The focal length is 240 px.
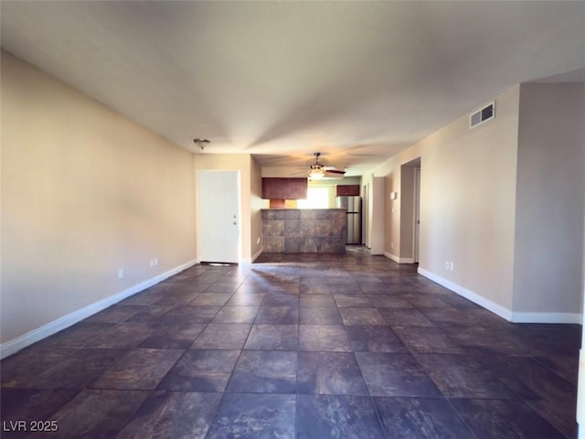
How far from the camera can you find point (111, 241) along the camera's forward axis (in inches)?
120

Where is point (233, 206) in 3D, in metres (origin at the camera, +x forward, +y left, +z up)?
(5.49, 1.32, 0.30)

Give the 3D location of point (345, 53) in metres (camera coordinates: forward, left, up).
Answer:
(1.95, -0.43, 1.32)

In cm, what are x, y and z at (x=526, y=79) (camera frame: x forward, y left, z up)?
(237, -227, 136)

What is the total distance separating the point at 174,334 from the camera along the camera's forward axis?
2.35 m

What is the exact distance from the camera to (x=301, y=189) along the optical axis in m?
7.40

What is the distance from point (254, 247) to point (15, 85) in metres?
4.49

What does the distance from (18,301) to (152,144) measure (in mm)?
2615

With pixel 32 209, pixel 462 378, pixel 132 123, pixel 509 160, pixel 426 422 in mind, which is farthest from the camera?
pixel 132 123

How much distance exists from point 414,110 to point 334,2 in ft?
6.76

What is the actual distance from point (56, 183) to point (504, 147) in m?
4.62

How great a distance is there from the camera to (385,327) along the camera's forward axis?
8.09ft

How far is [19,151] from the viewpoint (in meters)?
2.05

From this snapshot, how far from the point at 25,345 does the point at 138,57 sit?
260cm

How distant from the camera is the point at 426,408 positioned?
1.46 metres

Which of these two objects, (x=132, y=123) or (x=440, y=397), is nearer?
(x=440, y=397)

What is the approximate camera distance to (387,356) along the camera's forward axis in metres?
1.98

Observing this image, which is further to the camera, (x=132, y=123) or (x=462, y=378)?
(x=132, y=123)

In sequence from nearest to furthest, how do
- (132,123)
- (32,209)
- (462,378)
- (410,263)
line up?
1. (462,378)
2. (32,209)
3. (132,123)
4. (410,263)

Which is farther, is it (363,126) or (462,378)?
(363,126)

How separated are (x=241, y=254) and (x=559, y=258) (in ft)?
16.2

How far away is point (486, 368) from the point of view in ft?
6.00

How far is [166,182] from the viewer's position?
4.32 metres
